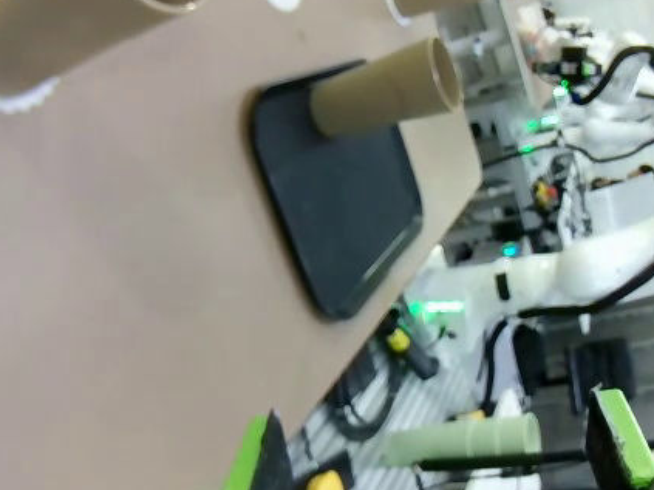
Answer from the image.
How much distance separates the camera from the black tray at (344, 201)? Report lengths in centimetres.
Maybe 65.2 centimetres.

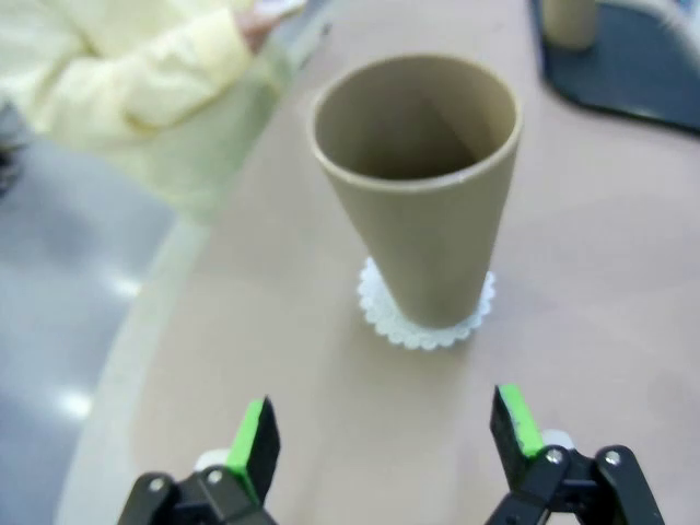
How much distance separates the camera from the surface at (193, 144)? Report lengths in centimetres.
Maybe 56.8 centimetres.

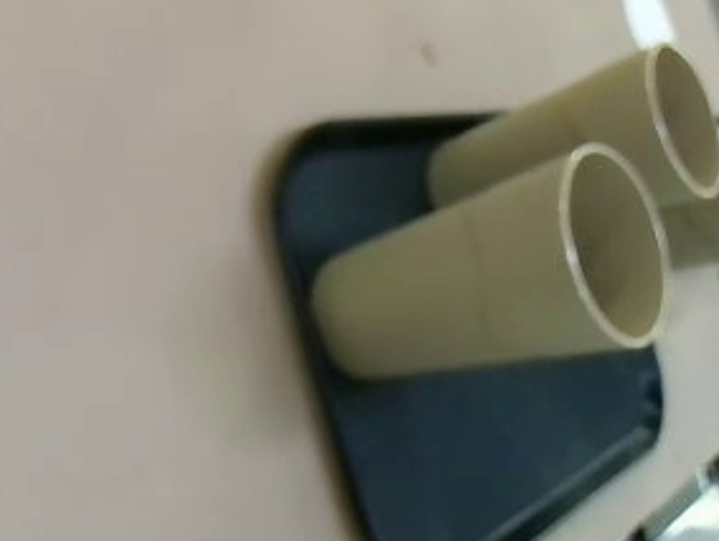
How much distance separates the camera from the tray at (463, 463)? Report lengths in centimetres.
Maybe 50.9 centimetres.

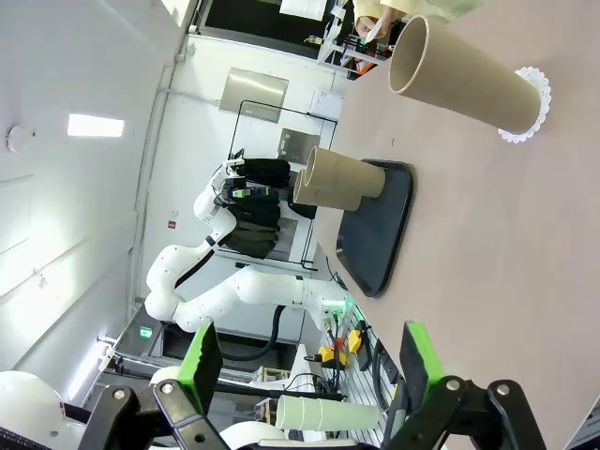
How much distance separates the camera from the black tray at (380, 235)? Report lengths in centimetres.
Maybe 66.4 centimetres.

